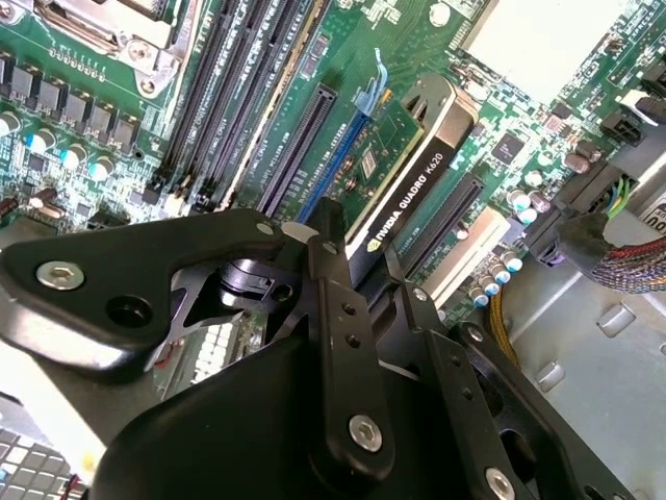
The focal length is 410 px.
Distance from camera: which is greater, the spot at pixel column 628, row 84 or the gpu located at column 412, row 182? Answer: I think the spot at pixel column 628, row 84.
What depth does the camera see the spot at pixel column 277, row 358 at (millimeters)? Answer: About 78 mm from the camera.
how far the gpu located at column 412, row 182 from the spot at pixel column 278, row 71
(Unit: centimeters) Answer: My estimate is 8.4 cm.
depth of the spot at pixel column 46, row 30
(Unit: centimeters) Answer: Roughly 16.2 cm.
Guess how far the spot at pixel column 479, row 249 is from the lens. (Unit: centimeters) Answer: 20.3 cm, roughly.
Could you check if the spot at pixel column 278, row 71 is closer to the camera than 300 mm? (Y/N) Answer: Y.
